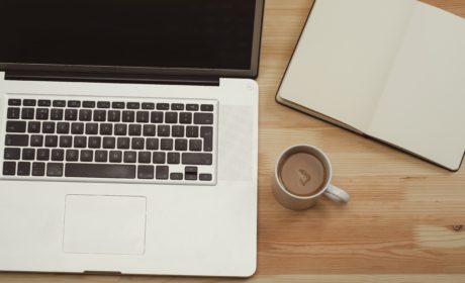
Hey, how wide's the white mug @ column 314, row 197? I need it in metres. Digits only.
0.084
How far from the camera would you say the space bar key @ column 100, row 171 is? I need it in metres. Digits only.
1.099
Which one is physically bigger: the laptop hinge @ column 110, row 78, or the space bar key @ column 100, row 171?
laptop hinge
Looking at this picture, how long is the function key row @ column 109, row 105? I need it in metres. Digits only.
0.277
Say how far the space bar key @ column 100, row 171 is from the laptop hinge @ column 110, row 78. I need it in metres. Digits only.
0.131
